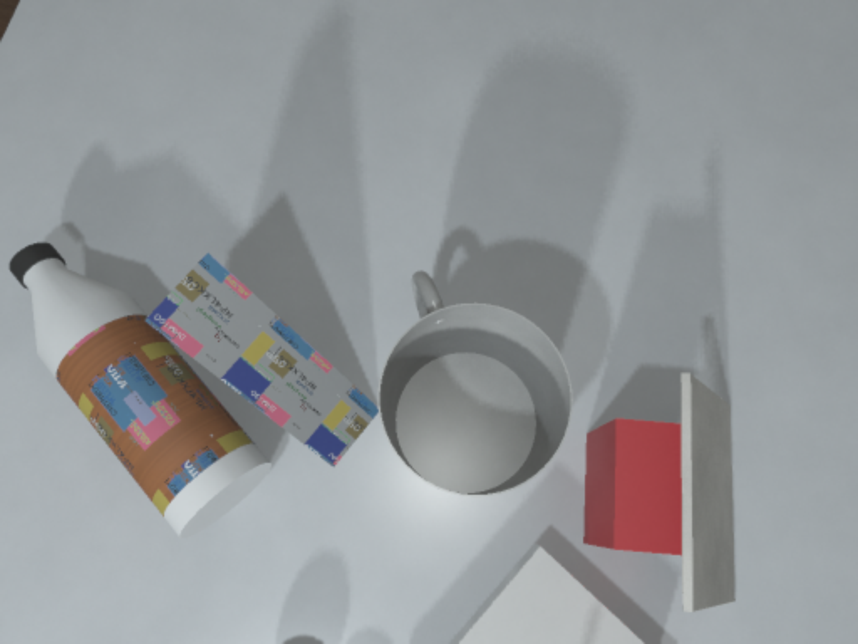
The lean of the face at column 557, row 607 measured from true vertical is 90°.
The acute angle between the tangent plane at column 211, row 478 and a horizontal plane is 12°.
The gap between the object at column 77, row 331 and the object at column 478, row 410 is 3.0in.
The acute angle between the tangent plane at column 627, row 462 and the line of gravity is 90°.
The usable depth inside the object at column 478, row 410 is 3.9in.
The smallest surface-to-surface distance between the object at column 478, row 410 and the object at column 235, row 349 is 0.4in.
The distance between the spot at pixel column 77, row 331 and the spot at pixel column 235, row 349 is 3.9in.
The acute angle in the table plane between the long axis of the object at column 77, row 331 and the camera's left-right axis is 48°.
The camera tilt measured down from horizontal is 75°.
